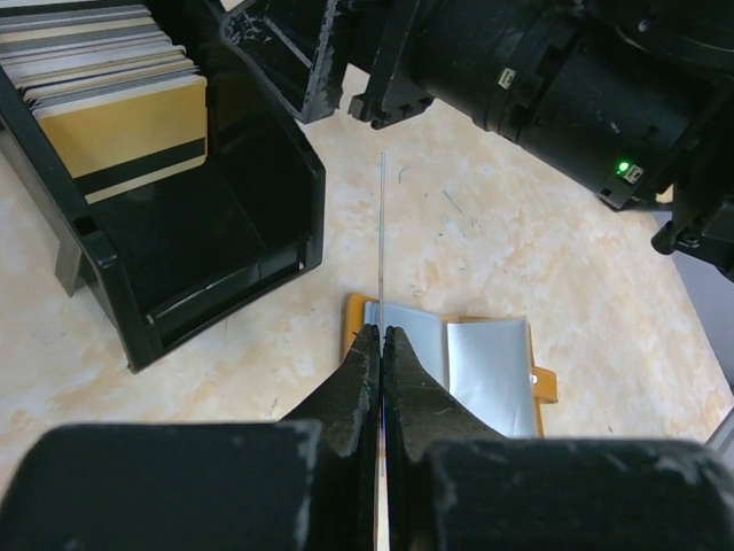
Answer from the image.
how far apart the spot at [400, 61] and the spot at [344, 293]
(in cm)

About 17.5 cm

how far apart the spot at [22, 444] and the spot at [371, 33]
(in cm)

About 23.4 cm

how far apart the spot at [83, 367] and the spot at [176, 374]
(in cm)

About 4.3 cm

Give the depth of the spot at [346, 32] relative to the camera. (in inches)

About 8.1 in

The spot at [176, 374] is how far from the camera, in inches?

About 10.5 in

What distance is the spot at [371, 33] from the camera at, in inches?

About 8.1 in

